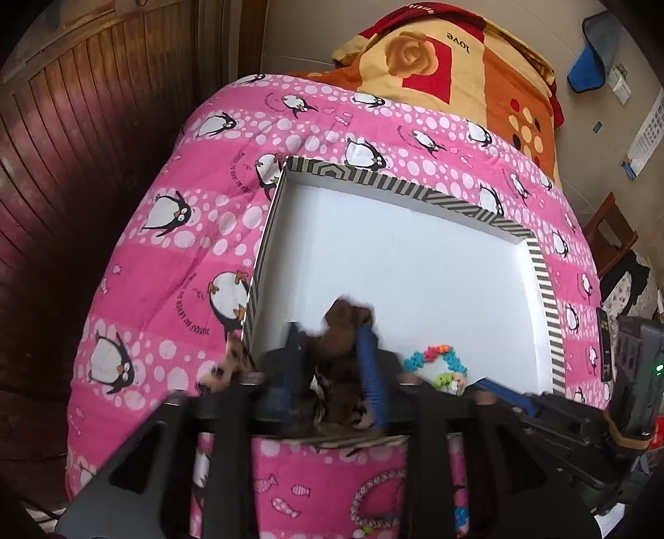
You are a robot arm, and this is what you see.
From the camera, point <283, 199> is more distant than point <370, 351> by 129 millimetres.
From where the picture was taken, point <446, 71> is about 323 millimetres away.
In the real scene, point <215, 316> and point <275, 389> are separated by 120 millimetres, point to point.
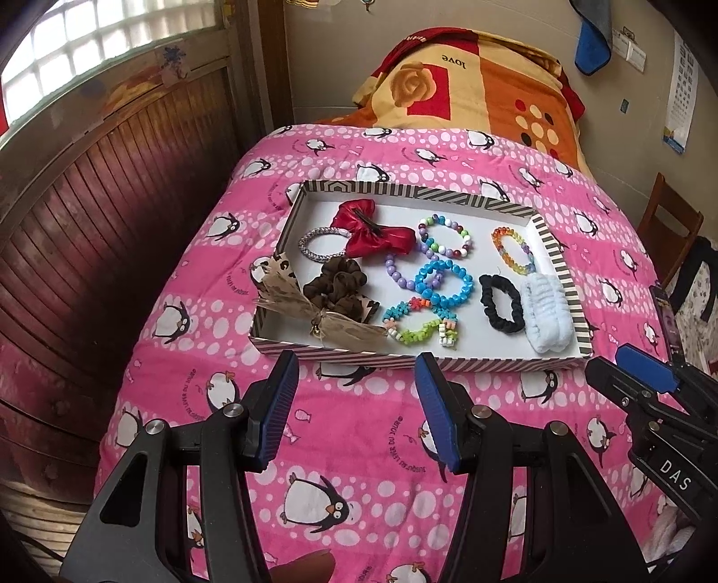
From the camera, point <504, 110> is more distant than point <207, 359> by 195 millimetres.
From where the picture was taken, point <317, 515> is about 163 millimetres away.
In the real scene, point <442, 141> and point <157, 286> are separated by 576 millimetres, point to point.
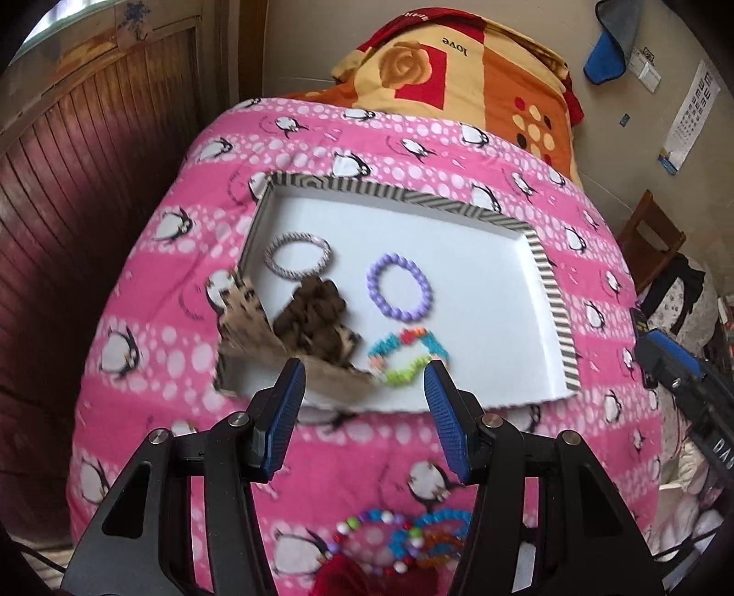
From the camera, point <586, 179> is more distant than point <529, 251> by 342 millimetres.
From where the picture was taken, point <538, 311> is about 295 millimetres away.
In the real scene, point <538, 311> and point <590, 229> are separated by 291 millimetres, point to point.
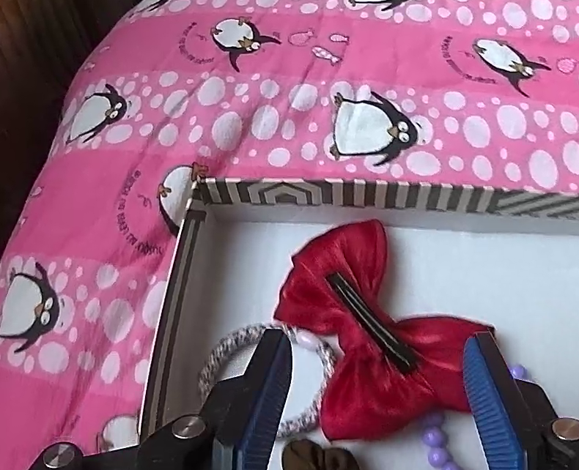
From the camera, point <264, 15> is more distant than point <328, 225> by 85 millimetres.
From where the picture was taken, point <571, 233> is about 212 millimetres away.
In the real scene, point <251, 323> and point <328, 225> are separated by 64 millimetres, point to point.
